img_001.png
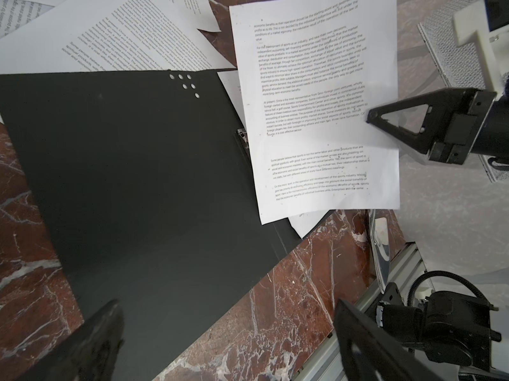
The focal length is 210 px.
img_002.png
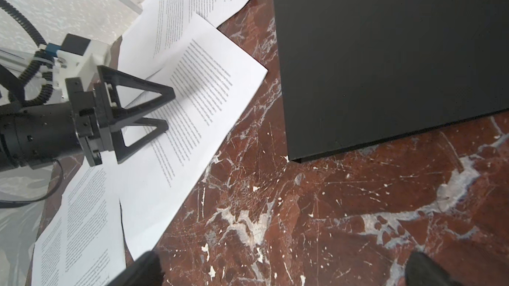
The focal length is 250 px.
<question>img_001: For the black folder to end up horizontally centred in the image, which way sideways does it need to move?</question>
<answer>right</answer>
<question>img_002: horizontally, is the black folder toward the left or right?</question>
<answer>right</answer>
